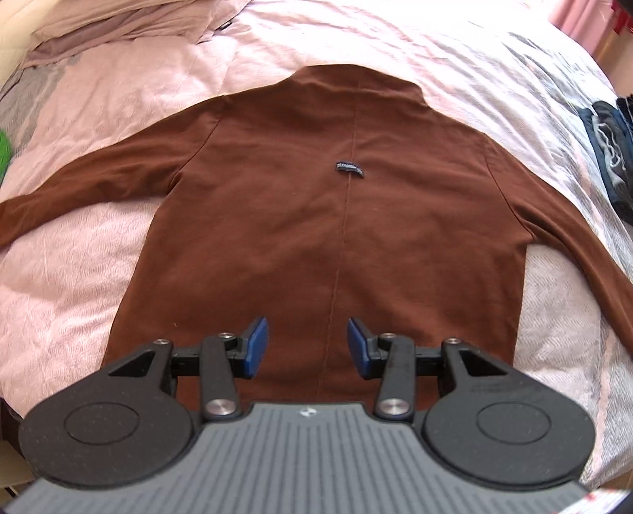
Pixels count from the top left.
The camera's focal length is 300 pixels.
[request] Distance of the point at <262, 252> from the lens (inches)? No need to be exact.
[reply] roughly 11in
[request] Say which is more distant from the camera: the point at <124, 420> or the point at <72, 360>.
[reply] the point at <72, 360>
[request] How far would I have to move to get from the point at <262, 252> to the point at <147, 268> in a straight line (inches)? No need to be exact.
[reply] roughly 5in
[request] Find the depth of the point at <328, 271>. I need it in inches. No need to be exact.
[reply] roughly 10in
[request] distance camera the point at <147, 268>
I need it in inches. No need to be exact.
[reply] roughly 10in
[request] How far away does the point at <275, 159> sit from the point where this was shot (inches)? No need to be exact.
[reply] roughly 13in
[request] Is the point at <459, 196> at less than 5in from the camera?
[reply] no
[request] Give the 3D distance separating the point at <459, 196> and the point at <275, 159>. I need it in inches. No need to be exact.
[reply] roughly 8in
